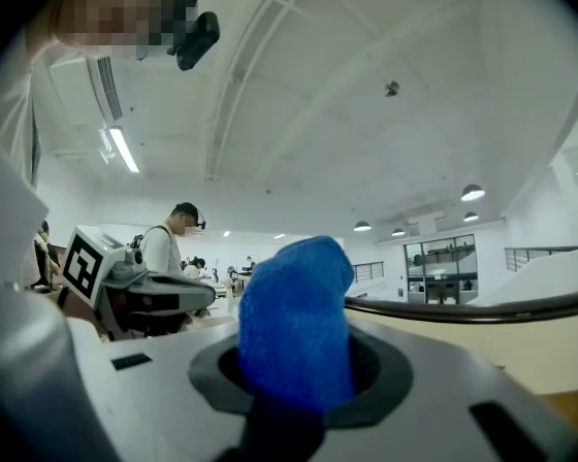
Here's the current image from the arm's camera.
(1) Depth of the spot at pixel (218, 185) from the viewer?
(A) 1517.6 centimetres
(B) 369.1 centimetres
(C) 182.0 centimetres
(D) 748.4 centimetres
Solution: (B) 369.1 centimetres
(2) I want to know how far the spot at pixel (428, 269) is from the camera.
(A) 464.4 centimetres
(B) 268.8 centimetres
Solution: (A) 464.4 centimetres
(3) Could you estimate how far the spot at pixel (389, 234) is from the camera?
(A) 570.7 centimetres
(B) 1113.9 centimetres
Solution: (A) 570.7 centimetres
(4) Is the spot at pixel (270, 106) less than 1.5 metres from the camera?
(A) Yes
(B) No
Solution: (B) No
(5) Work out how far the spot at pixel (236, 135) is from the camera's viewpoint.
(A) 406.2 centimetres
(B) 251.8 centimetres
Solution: (B) 251.8 centimetres
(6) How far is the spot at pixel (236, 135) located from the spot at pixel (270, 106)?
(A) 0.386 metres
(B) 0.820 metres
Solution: (B) 0.820 metres
